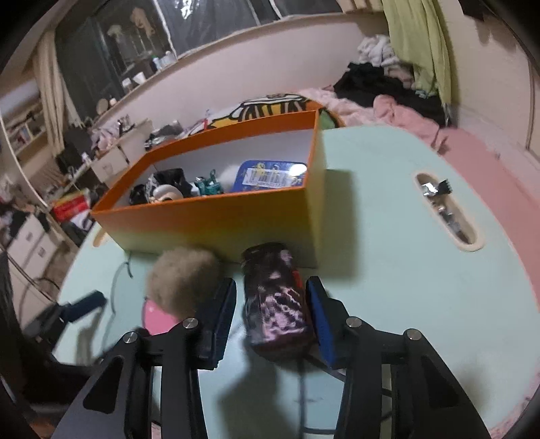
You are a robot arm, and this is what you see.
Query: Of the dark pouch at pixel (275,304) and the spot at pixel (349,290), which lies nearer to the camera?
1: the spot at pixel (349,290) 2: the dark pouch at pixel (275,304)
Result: 2
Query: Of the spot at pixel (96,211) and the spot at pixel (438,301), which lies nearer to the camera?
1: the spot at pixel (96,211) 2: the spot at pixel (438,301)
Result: 2
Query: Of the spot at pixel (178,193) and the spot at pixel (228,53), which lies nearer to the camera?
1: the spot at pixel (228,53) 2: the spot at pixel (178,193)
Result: 2
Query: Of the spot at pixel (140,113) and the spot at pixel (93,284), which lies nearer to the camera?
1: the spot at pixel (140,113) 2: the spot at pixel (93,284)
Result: 2
